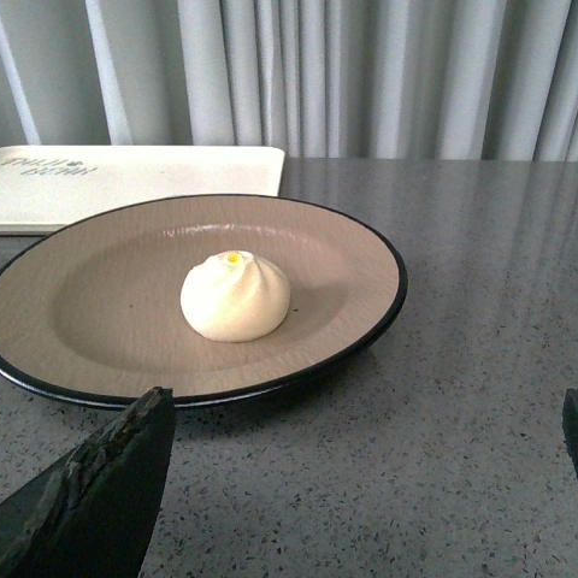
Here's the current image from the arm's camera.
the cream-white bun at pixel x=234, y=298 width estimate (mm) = 57
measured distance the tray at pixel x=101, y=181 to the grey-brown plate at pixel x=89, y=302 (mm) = 340
